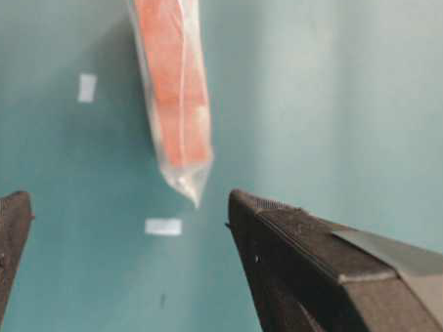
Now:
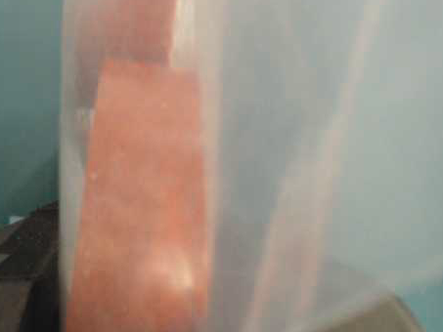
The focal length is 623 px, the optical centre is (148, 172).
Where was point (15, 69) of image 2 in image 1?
[88, 2]
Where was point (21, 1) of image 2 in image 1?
out of view
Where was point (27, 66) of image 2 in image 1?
[95, 0]
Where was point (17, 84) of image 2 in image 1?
[89, 10]
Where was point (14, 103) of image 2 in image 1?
[88, 20]
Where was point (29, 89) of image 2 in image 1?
[97, 12]
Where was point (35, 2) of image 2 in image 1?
out of view
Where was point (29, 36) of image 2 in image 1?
out of view
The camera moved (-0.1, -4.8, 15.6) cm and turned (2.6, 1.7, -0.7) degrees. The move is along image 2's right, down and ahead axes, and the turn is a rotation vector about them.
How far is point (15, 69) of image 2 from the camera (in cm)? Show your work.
Same point in image 1: (88, 2)
Lens distortion: small
With the camera's turn undone = (88, 2) rotated by (-2.6, -1.7, 0.7) degrees = (72, 31)
Disparity in x = 72 - 15 = 57 px
Pixels from centre = 72 - 148 = -76 px
Depth = (focal length * move right - pixels from centre * move ahead) / disparity = (623 * (-0.1) - (-76) * 15.6) / 57 = (-62.3 - (-1185.6)) / 57 = 1123.3 / 57 = 19.7 cm
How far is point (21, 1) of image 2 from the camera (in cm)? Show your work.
Same point in image 1: out of view, so can't triangulate
Depth ~ 21.3 cm
